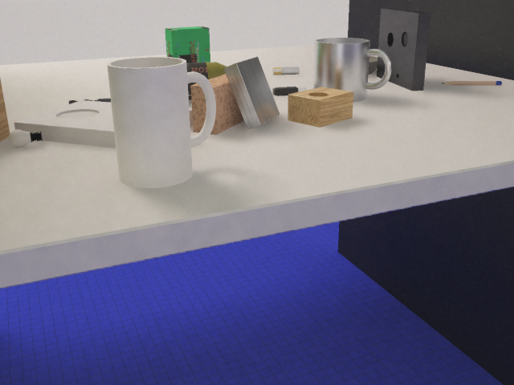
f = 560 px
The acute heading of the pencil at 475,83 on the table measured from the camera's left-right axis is 4 degrees.
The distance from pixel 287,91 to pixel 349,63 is 4.5 inches.
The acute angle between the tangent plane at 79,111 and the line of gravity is 84 degrees.
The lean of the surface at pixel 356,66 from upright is 0 degrees.
